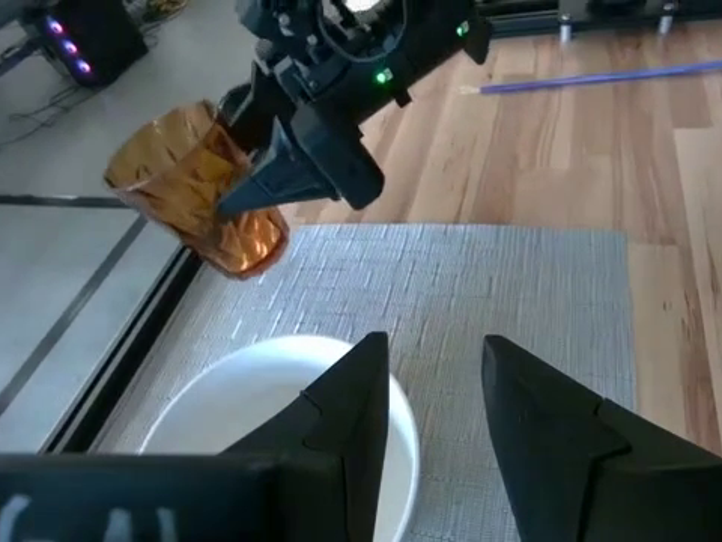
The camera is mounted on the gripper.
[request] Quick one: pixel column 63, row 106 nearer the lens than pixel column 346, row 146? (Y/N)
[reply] N
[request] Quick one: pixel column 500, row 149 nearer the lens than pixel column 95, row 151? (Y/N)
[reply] Y
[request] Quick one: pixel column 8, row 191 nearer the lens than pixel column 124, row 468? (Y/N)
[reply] N
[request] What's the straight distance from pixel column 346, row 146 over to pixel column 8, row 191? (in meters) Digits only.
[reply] 3.12
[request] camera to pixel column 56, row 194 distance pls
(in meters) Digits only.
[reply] 2.58
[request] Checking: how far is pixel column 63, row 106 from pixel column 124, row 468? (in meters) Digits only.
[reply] 3.96
